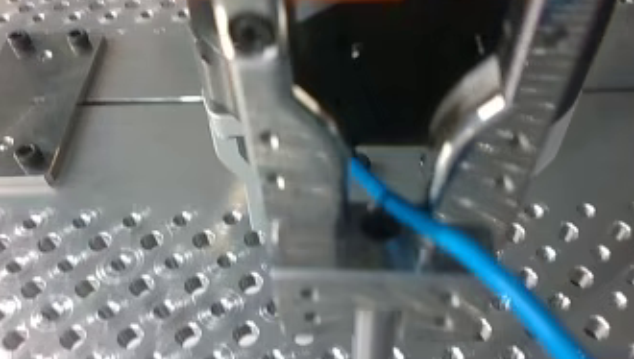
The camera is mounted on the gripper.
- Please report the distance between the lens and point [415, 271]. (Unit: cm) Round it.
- approx. 7cm
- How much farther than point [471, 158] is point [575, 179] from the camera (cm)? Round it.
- approx. 18cm
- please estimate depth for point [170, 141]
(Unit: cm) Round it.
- approx. 26cm
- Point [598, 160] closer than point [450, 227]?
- no
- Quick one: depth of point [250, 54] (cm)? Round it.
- approx. 5cm
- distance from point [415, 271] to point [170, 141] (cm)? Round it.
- approx. 21cm
